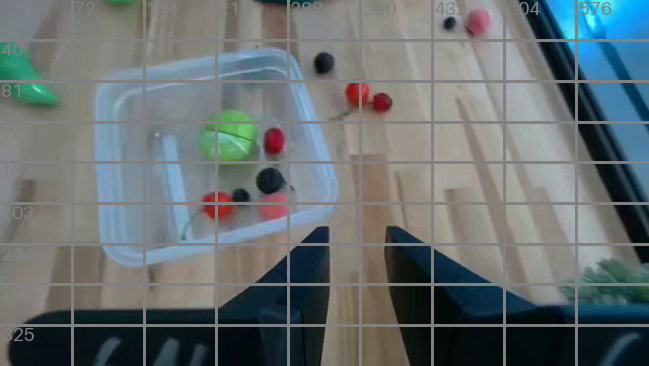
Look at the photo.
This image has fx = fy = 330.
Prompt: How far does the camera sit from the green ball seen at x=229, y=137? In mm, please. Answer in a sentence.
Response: The camera is 289 millimeters from the green ball seen at x=229, y=137.

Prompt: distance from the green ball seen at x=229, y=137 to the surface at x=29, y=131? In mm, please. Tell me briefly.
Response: 209 millimeters or so.

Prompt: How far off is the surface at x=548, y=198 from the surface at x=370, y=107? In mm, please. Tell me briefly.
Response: Best guess: 211 millimeters.

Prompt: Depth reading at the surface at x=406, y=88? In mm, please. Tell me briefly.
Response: 382 millimeters, roughly.

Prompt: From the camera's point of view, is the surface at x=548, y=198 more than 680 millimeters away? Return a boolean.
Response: False

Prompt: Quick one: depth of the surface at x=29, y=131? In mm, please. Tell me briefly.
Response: 319 millimeters from the camera.

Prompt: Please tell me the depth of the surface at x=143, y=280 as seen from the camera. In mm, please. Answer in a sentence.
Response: That's 274 millimeters.

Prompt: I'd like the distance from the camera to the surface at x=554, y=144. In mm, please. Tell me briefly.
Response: Depth: 370 millimeters.

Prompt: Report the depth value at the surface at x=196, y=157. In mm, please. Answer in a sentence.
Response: I'd estimate 323 millimeters.

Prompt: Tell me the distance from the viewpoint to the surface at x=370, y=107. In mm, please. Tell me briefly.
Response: Roughly 367 millimeters.

